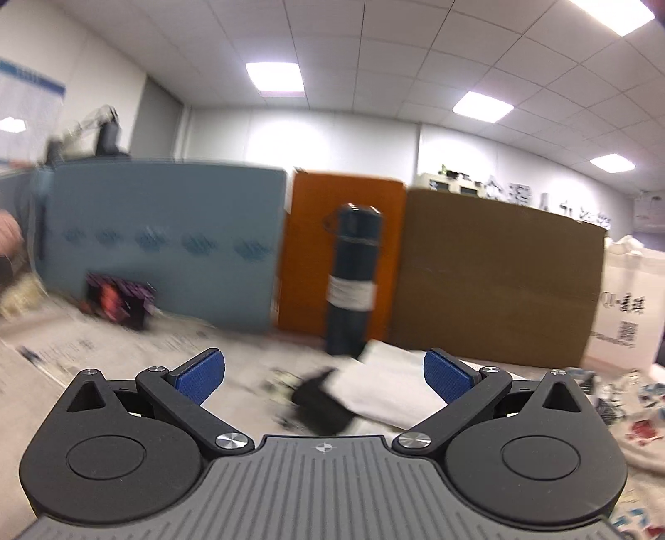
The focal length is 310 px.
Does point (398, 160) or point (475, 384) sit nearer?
point (475, 384)

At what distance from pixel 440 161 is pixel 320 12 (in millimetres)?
2432

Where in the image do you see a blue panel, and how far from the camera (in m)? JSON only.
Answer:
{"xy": [162, 232], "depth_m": 0.466}

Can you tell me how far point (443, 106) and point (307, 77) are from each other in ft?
5.159

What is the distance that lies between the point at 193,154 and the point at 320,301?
13.467 ft

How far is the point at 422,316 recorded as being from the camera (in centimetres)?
52.2

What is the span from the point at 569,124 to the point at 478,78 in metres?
1.318

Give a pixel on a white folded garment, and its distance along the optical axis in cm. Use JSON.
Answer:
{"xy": [386, 388], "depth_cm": 30.7}

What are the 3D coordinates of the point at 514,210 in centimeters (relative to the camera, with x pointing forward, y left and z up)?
(46.0, -33.2, 11.4)

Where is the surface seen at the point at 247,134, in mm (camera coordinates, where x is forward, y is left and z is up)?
(3764, 997, 1885)

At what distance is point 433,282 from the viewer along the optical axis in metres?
0.513

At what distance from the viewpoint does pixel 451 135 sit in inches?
138.89

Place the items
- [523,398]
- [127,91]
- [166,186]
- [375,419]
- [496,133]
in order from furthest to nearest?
1. [496,133]
2. [127,91]
3. [166,186]
4. [375,419]
5. [523,398]

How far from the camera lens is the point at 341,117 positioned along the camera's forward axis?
3674 millimetres

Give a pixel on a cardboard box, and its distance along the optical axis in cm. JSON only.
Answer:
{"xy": [498, 286], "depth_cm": 47.9}

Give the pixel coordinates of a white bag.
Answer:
(627, 307)

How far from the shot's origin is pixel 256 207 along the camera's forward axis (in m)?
0.488

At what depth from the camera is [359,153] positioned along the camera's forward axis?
3696 mm

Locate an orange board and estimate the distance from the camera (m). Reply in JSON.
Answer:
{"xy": [307, 249], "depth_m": 0.534}

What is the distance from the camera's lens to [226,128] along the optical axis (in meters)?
3.767

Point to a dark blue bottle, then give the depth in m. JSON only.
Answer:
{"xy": [353, 282], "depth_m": 0.452}

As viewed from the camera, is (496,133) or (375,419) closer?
(375,419)

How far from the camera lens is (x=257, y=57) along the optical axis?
2.458 m
